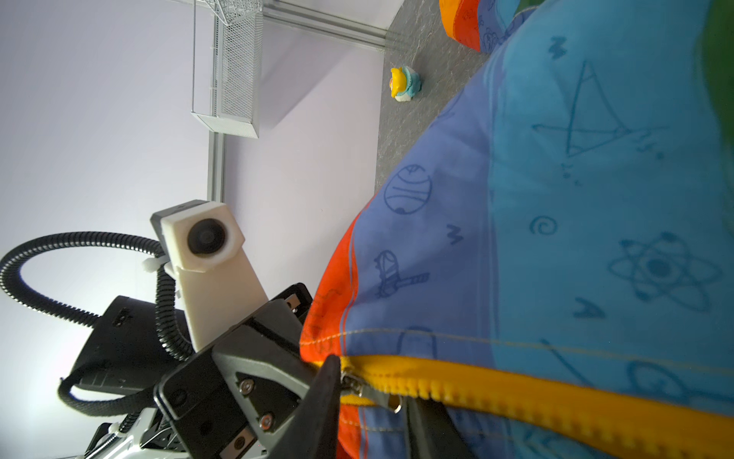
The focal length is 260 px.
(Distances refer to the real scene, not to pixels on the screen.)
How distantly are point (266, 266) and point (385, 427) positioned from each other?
2.043 feet

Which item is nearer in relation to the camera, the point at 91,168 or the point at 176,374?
the point at 176,374

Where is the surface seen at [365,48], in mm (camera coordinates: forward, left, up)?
(667, 11, 419)

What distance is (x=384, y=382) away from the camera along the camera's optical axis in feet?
0.241

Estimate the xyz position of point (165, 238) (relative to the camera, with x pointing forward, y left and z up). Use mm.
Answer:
(126, 100, -8)

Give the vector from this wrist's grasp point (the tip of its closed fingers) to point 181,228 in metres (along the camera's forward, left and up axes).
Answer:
(0.027, 0.088, 0.047)

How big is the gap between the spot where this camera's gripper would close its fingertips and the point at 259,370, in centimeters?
5.3

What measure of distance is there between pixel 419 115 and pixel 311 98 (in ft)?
1.150

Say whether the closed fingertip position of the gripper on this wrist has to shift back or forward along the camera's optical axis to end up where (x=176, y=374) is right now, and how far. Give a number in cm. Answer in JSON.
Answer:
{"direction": "forward", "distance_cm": 2.4}

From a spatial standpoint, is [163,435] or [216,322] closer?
[216,322]

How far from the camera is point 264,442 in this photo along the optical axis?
0.132m

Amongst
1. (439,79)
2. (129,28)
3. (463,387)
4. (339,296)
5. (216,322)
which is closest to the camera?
(463,387)

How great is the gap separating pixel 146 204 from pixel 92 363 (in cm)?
56.1

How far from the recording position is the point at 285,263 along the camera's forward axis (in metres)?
0.653

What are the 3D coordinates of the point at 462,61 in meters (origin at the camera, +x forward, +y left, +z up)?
(0.312, -0.113, 0.181)

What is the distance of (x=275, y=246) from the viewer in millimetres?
646

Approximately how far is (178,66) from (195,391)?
703mm

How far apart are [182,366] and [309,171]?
1.861 ft

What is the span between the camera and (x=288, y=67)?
63.3cm

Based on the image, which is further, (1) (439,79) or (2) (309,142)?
(2) (309,142)

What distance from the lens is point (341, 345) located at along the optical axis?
0.088 metres

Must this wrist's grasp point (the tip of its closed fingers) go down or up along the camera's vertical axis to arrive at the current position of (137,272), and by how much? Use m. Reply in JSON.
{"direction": "down", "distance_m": 0.059}

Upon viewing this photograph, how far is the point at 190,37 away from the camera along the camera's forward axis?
58.3 centimetres

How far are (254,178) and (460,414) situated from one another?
65.7cm

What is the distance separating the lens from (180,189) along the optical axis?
0.596 meters

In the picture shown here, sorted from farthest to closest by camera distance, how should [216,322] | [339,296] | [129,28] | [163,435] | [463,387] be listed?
[129,28], [163,435], [216,322], [339,296], [463,387]

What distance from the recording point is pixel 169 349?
14.4 cm
